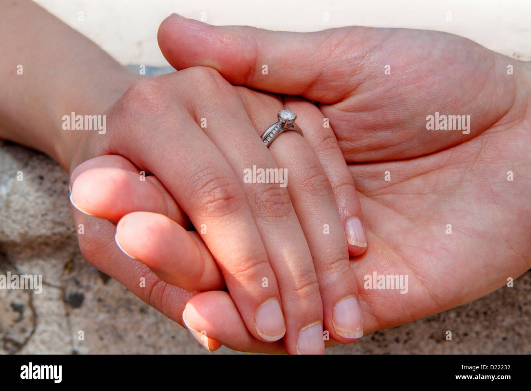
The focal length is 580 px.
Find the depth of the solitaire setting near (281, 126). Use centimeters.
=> 19.0 centimeters
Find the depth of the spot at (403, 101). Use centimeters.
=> 19.9 centimeters
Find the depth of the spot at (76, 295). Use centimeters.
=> 22.7 centimeters
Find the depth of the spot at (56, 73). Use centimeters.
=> 21.3 centimeters
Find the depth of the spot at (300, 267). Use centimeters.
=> 16.6 centimeters
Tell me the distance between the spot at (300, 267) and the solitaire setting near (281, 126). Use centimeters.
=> 5.0 centimeters
